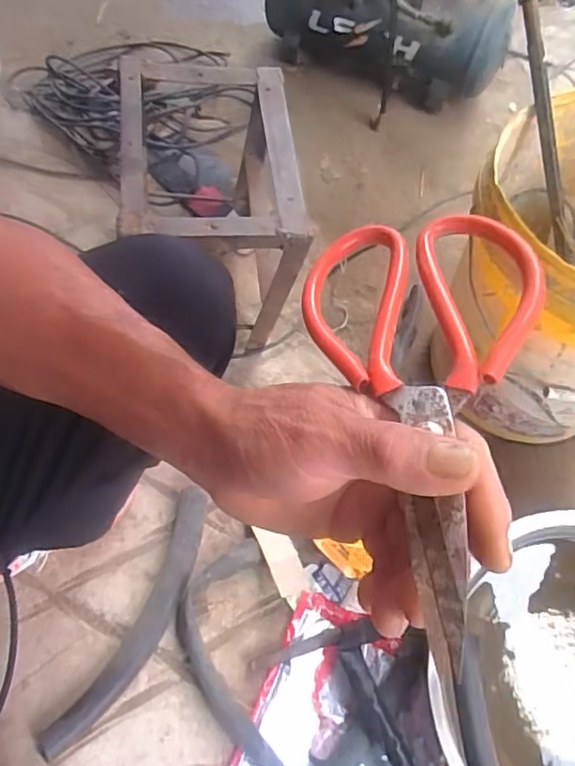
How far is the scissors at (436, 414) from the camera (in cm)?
24.3
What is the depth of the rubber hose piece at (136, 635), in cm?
68.2
